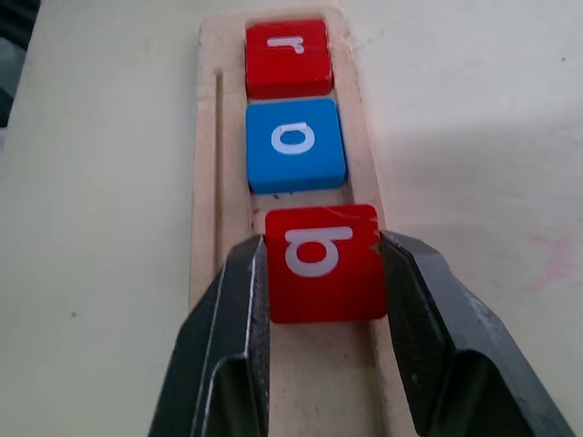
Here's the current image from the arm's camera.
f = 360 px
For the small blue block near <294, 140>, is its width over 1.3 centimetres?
yep

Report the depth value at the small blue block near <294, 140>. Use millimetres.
118 millimetres

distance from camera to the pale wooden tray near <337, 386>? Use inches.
3.7 inches

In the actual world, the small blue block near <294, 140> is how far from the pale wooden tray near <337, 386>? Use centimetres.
7.5 centimetres

